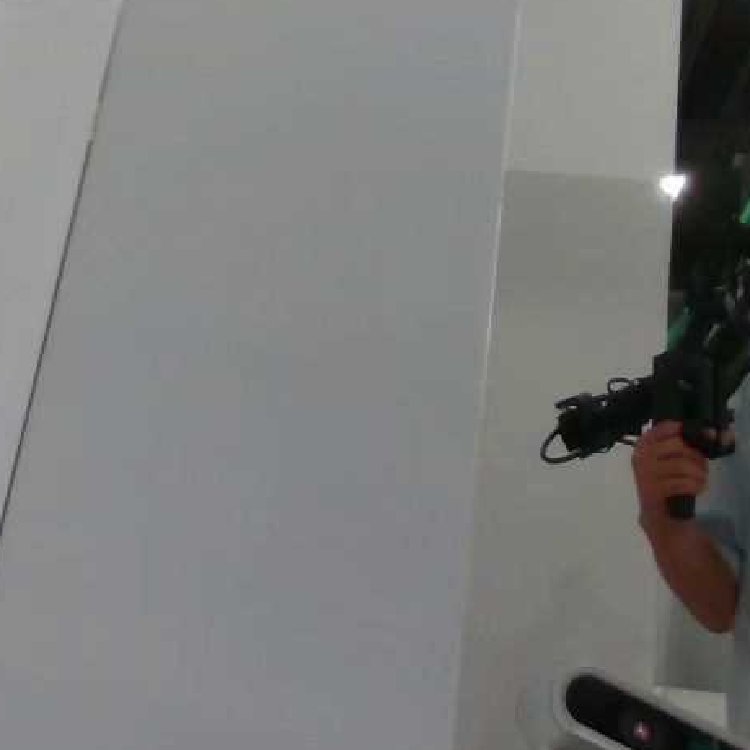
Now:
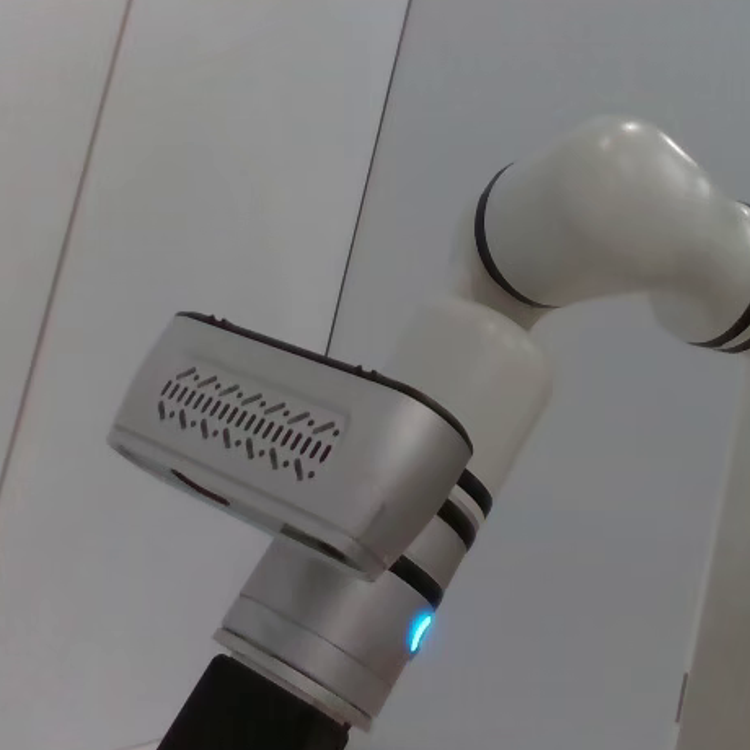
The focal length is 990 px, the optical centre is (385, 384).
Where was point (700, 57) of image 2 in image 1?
[394, 246]
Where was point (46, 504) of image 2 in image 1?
out of view
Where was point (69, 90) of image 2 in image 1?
out of view
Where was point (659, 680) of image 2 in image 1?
out of view
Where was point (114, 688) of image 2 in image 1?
out of view
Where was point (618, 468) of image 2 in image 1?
[344, 690]
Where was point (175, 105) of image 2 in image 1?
out of view
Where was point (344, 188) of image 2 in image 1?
[9, 381]
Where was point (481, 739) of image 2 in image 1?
out of view
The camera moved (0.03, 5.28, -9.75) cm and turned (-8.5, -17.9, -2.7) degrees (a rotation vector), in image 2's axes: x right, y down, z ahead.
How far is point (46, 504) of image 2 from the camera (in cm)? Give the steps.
Same point in image 1: out of view, so can't triangulate
Depth by eye ≈ 64.1 cm
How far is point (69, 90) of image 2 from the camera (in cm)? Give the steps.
Same point in image 1: out of view, so can't triangulate
Depth by eye ≈ 59.9 cm
